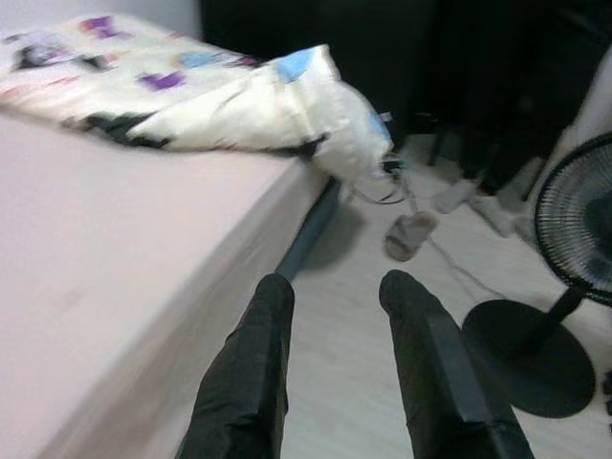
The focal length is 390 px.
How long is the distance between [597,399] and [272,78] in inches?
41.75

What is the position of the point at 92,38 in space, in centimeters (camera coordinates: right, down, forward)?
(-59.3, -52.4, 106.9)

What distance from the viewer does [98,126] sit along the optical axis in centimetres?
75.0

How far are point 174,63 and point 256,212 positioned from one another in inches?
23.50

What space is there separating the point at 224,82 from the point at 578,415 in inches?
45.04

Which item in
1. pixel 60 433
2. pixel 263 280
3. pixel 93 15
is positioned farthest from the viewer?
pixel 93 15

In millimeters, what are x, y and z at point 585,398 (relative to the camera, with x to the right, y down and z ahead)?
(660, 401, 923)

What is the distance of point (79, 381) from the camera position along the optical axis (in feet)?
1.347

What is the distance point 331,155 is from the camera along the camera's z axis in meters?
0.806

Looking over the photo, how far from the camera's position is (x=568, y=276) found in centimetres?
76.4

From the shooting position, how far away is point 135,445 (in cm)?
41.9

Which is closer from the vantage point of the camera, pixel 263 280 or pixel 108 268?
pixel 263 280

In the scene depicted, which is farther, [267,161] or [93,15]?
[93,15]

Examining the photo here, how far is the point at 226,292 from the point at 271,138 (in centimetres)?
32.6

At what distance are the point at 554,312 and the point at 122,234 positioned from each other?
94.0 centimetres

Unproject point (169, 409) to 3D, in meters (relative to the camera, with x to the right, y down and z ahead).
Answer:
(-0.165, 0.215, 0.465)

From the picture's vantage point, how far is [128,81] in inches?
34.56

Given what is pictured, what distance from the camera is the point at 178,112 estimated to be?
0.756 meters

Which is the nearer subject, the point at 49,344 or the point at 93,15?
the point at 49,344

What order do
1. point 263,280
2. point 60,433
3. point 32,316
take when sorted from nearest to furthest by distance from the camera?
point 263,280
point 60,433
point 32,316

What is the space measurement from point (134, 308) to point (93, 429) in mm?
143

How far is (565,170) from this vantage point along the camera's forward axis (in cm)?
74.0

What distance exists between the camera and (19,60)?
0.889 m
